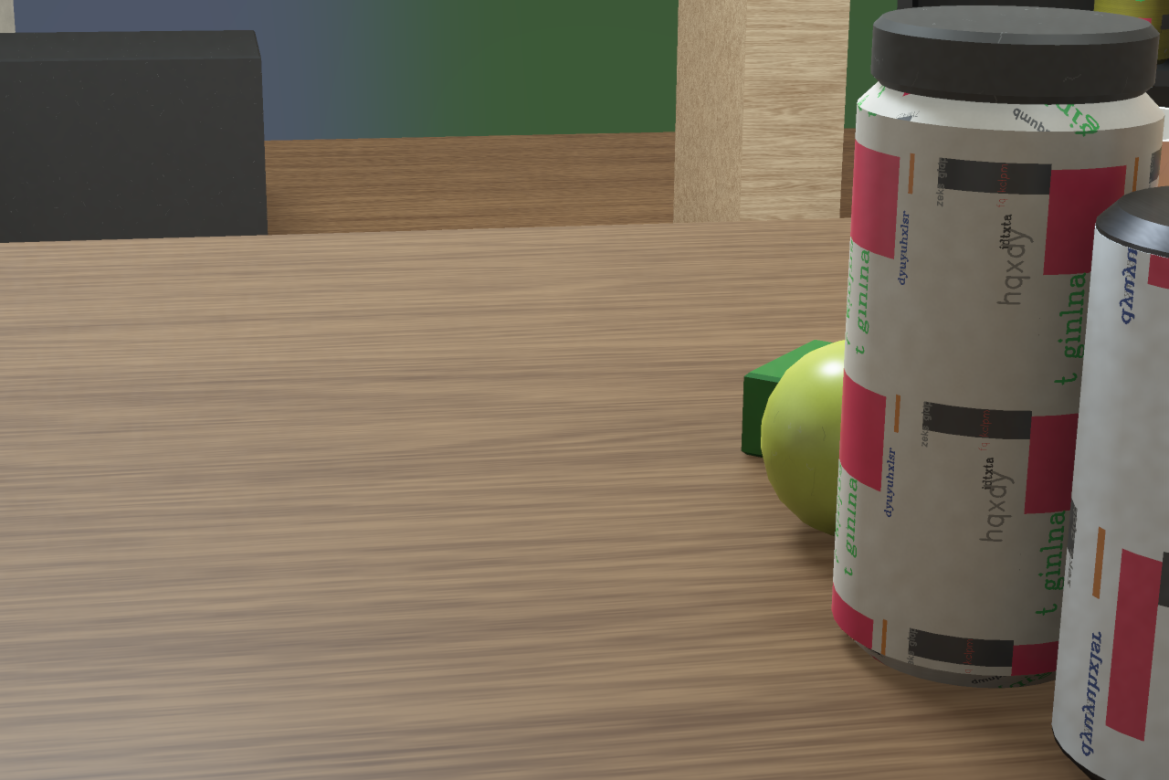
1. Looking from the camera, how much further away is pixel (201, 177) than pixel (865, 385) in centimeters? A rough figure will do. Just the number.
295
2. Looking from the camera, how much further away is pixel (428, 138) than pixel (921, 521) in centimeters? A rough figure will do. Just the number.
456
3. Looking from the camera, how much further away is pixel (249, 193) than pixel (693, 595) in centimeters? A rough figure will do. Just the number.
291
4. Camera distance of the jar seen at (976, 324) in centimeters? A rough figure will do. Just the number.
43
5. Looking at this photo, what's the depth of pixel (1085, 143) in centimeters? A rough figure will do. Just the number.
42
